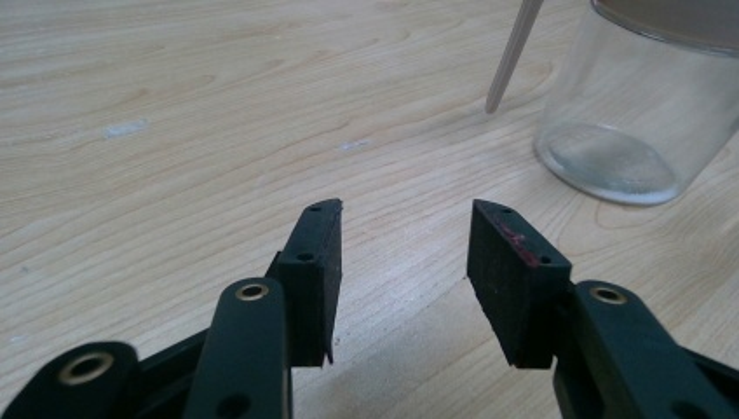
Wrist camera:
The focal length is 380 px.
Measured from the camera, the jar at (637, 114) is 6.2 in away.
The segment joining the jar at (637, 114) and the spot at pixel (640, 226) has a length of 2.1 in.
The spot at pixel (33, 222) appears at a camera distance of 6.2 in.
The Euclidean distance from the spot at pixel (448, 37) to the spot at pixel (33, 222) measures 12.1 in.
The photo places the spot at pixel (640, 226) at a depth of 6.9 in.
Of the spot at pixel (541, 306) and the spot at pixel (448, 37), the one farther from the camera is the spot at pixel (448, 37).
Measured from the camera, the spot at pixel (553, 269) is 2.8 in away.
